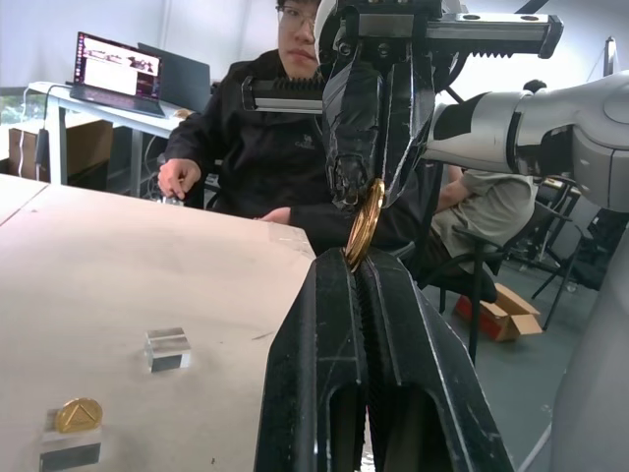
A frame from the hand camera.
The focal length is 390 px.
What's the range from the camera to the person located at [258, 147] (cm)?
89.6 cm.

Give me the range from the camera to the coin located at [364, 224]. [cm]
8.6 cm.

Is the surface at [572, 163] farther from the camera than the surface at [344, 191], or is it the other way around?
The surface at [572, 163].

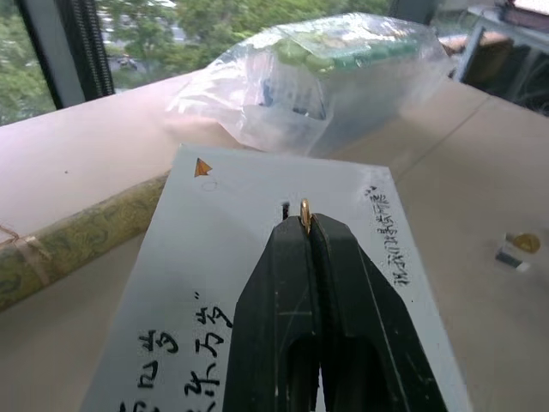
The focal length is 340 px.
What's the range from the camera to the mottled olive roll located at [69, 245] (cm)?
25.5 cm.

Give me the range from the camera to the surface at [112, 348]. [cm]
9.5 cm.

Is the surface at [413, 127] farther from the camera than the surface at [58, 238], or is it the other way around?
The surface at [413, 127].

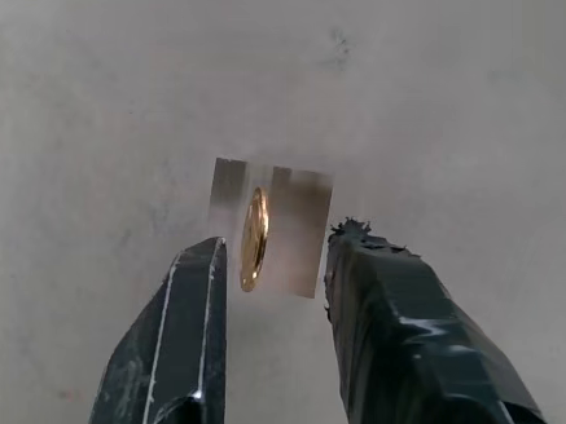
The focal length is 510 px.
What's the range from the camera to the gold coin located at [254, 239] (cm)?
12.0 cm.

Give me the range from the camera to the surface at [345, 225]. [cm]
12.1 cm.

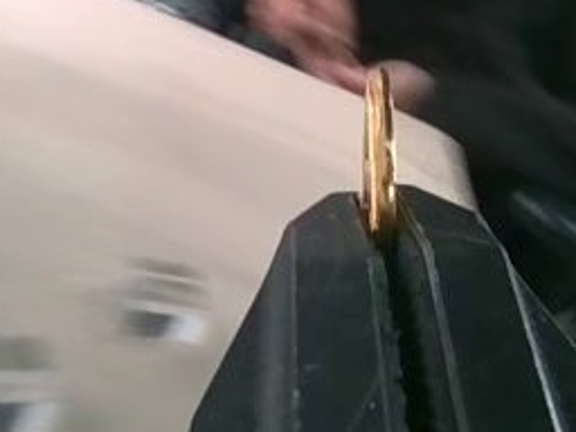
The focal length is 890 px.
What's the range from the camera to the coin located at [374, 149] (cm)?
9.9 cm.

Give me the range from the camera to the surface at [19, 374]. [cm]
30.1 cm.

